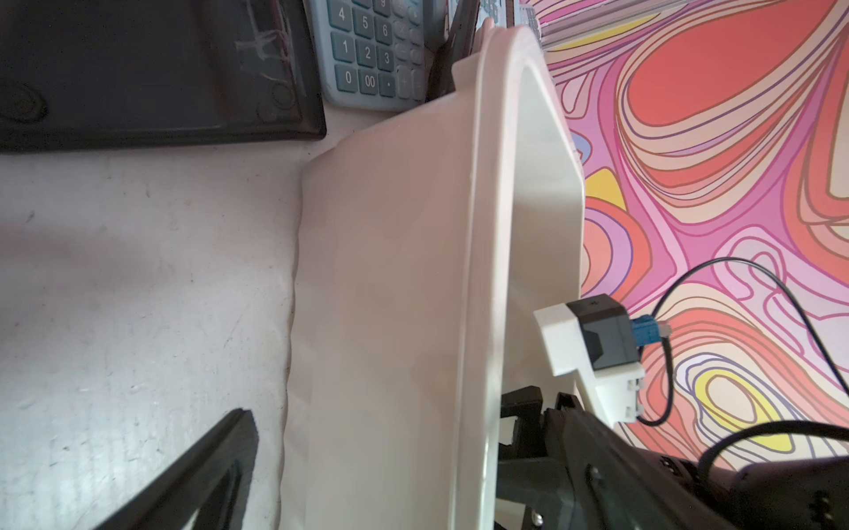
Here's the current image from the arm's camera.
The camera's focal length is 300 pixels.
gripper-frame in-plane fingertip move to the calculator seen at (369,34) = left: 0.04 m, then up: 0.13 m
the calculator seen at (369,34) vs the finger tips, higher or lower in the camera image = higher
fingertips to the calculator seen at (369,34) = 0.24 m
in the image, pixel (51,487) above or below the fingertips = below
